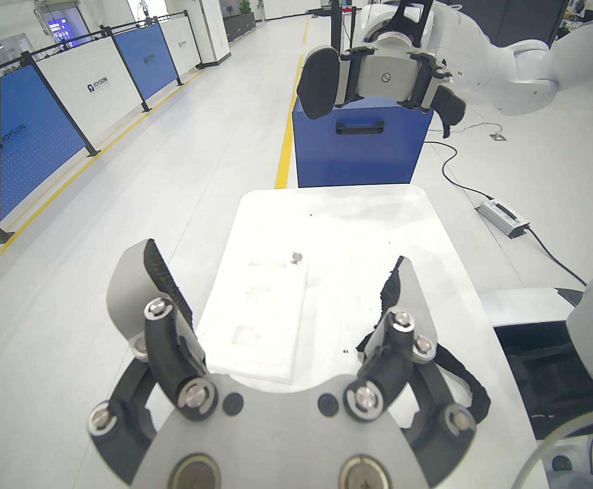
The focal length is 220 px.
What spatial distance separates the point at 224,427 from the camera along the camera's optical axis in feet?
0.166

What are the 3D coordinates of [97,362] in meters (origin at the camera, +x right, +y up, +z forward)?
(-0.950, -0.578, 1.069)

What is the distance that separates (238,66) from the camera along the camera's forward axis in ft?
15.720

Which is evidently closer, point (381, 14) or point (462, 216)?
point (381, 14)

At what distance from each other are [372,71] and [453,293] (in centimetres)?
46.6

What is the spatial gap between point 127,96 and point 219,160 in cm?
240.4

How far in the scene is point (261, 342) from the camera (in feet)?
1.377

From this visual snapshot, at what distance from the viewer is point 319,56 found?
0.192 m

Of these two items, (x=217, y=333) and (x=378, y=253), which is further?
(x=378, y=253)

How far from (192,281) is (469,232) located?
1.726 m

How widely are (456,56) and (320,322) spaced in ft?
1.590

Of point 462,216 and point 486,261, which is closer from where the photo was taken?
point 486,261

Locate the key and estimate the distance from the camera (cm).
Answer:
[297, 255], 54.8 cm

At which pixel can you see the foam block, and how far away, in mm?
(260, 319), 454 mm

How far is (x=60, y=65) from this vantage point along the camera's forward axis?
2193 mm

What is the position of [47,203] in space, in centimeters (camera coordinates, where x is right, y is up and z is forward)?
(-244.6, 47.1, 213.3)

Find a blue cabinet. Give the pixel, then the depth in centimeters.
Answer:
[357, 142], 69.8 centimeters

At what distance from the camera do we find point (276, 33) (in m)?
5.784

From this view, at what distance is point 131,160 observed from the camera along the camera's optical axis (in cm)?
247.0

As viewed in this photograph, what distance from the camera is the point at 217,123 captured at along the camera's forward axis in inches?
111.44
